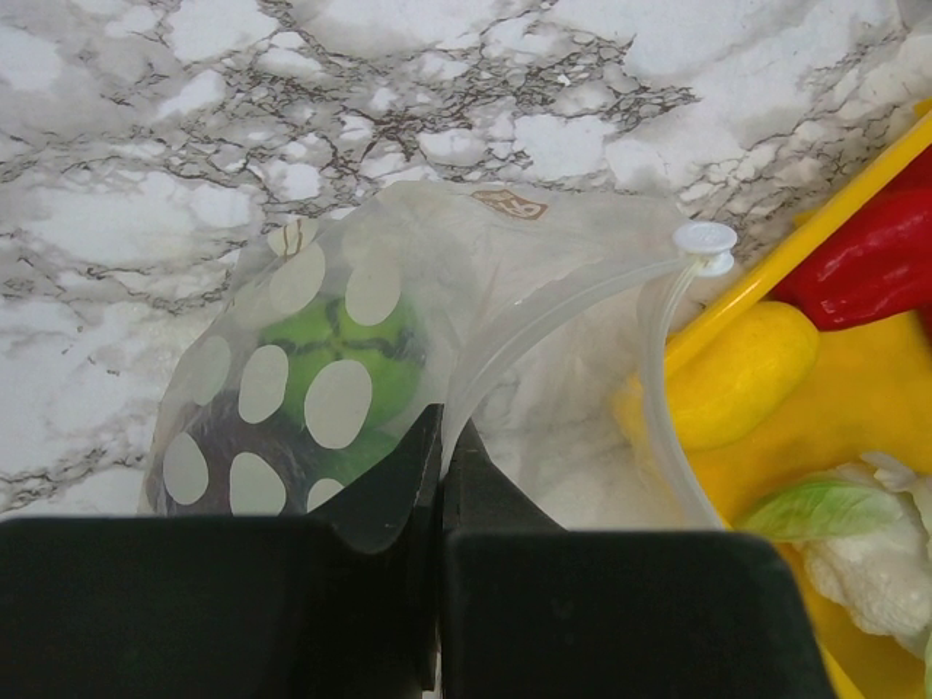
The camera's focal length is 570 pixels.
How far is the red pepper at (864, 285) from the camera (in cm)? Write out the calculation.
Actual size ≈ 5.7 cm
Edges: (846, 223), (875, 319)
Size in the image = sqrt((875 - 846)^2 + (319 - 223)^2) = 100 px
Distance from the camera = focal length * actual size / size in the image = 570 * 5.7 / 100 = 32.5 cm
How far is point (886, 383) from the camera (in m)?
0.381
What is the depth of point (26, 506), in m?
0.293
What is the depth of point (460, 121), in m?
0.338
